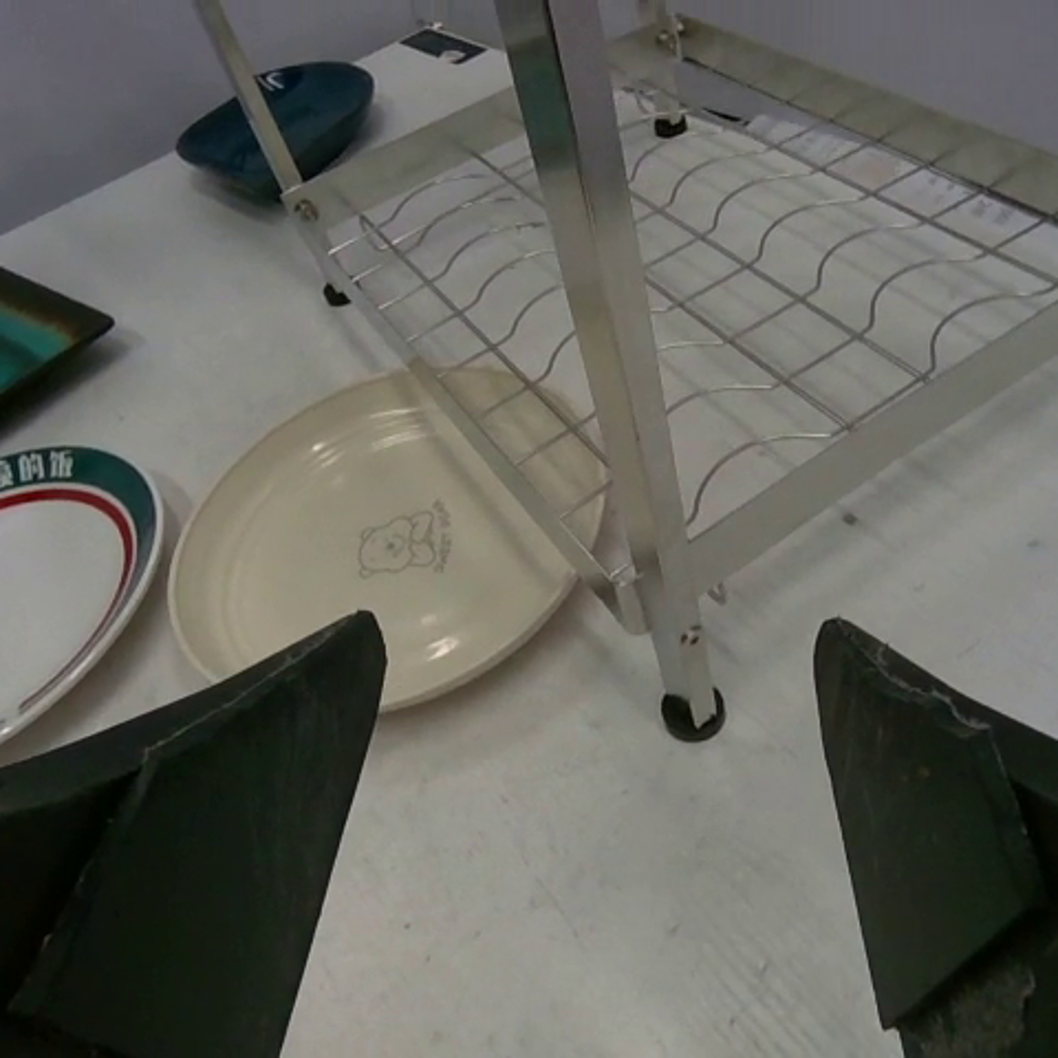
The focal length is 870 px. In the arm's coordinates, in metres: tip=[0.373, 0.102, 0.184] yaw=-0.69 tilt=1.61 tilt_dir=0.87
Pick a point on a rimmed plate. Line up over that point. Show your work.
Rimmed plate: pixel (14, 585)
Going straight down, the gripper lands at: (688, 943)
Offset right in the picture ≈ -0.328 m
Offset up in the picture ≈ 0.178 m
Picture right, in the arm's axes = (cos(yaw), sin(yaw)) = (cos(-0.69), sin(-0.69)) = (0.771, -0.637)
Picture up, in the arm's axes = (-sin(yaw), cos(yaw)) = (0.637, 0.771)
Move = offset right · picture right + offset up · picture up = -0.328 · (0.771, -0.637) + 0.178 · (0.637, 0.771) = (-0.140, 0.346) m
New position = tip + move = (0.373, 0.102) + (-0.140, 0.346) = (0.233, 0.448) m
Length of the move = √((-0.140)² + 0.346²) = 0.373 m
Lined up to begin with (within 0.02 m)? 0.373 ≥ 0.02, so no
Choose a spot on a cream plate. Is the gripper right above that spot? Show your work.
Cream plate: pixel (366, 563)
Going straight down, the gripper lands at: (688, 943)
Offset right in the picture ≈ -0.141 m
Offset up in the picture ≈ 0.169 m
Picture right, in the arm's axes = (cos(yaw), sin(yaw)) = (cos(-0.69), sin(-0.69)) = (0.771, -0.637)
Picture up, in the arm's axes = (-sin(yaw), cos(yaw)) = (0.637, 0.771)
Move = offset right · picture right + offset up · picture up = -0.141 · (0.771, -0.637) + 0.169 · (0.637, 0.771) = (-0.001, 0.220) m
New position = tip + move = (0.373, 0.102) + (-0.001, 0.220) = (0.372, 0.322) m
Length of the move = √((-0.001)² + 0.220²) = 0.220 m
Lined up (within 0.02 m)? 0.220 ≥ 0.02, so no
